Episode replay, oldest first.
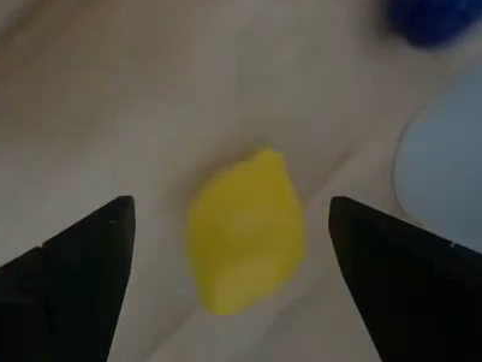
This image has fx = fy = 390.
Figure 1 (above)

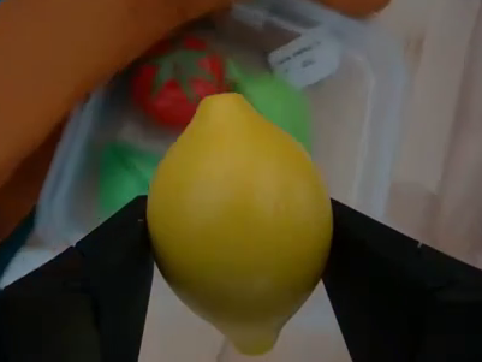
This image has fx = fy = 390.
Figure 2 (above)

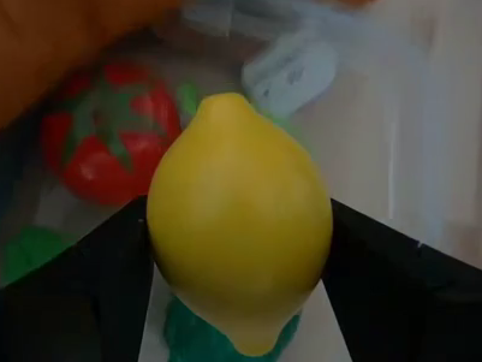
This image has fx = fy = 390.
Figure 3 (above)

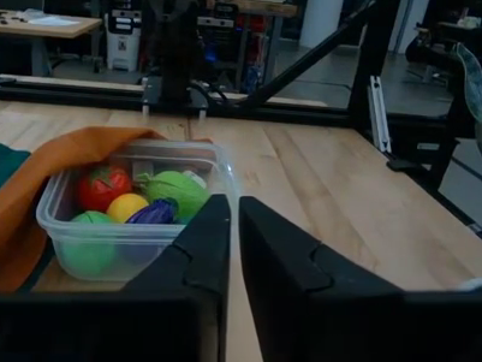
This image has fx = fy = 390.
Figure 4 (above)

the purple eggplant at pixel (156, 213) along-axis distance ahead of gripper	19.9 centimetres
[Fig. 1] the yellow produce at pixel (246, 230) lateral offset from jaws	right 1.0 centimetres
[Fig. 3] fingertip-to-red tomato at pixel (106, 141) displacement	left 4.3 centimetres, up 1.1 centimetres, forward 3.4 centimetres
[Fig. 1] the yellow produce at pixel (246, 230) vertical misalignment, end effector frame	down 3.0 centimetres
